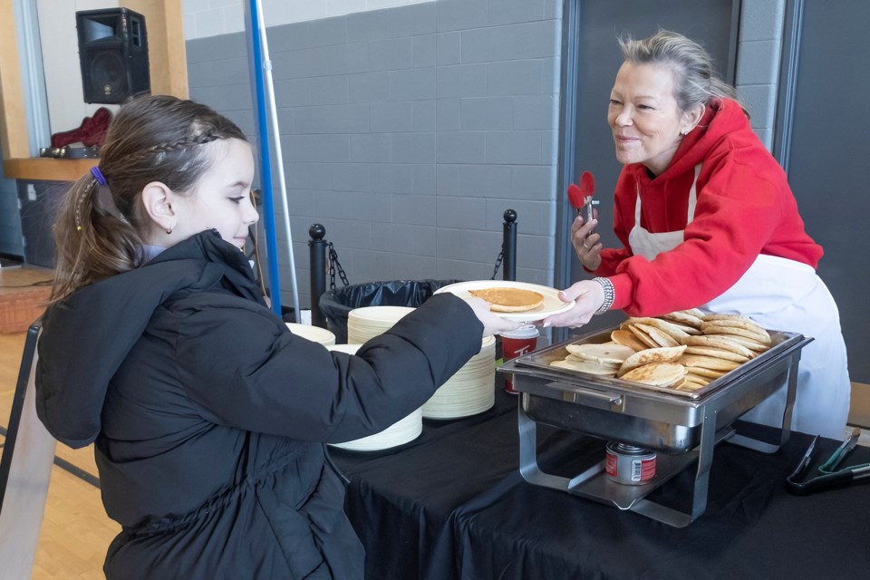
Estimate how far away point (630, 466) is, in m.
1.146
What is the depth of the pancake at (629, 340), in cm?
126.1
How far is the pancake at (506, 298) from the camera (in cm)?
132.5
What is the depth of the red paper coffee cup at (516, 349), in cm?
158.0
